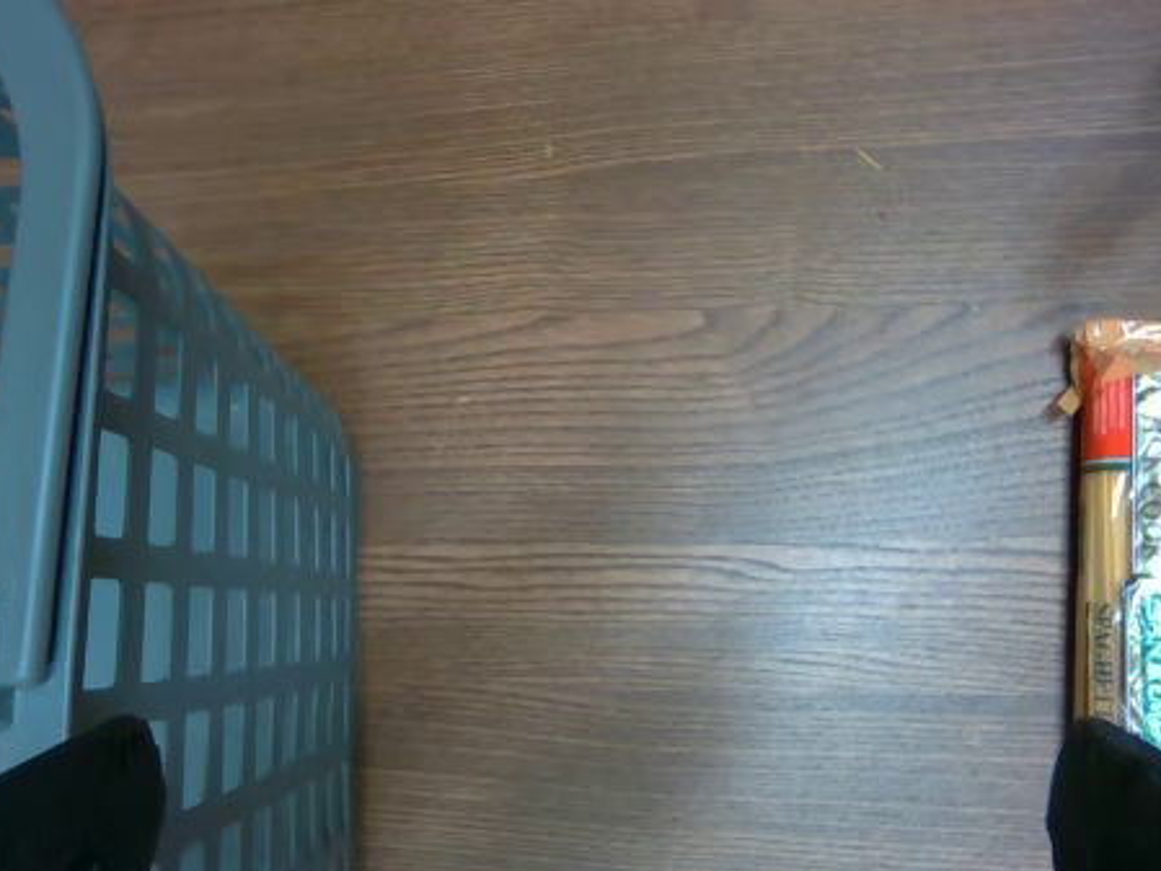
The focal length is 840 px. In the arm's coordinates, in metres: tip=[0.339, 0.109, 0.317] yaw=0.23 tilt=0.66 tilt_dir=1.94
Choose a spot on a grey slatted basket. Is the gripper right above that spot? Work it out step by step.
Grey slatted basket: at (58, 466)
Going straight down, the gripper lands at: (662, 669)
Gap right in the picture ≈ -0.106 m
Gap up in the picture ≈ 0.044 m
Picture right, in the arm's axes = (cos(yaw), sin(yaw)) = (cos(0.23), sin(0.23)) = (0.974, 0.228)
Picture up, in the arm's axes = (-sin(yaw), cos(yaw)) = (-0.228, 0.974)
Move = gap right × picture right + gap up × picture up = -0.106 × (0.974, 0.228) + 0.044 × (-0.228, 0.974) = (-0.113, 0.019) m
Goal = tip + move = (0.339, 0.109) + (-0.113, 0.019) = (0.226, 0.128) m
Length of the move = √((-0.113)² + 0.019²) = 0.115 m
Lined up (within 0.02 m)? 0.115 ≥ 0.02, so no
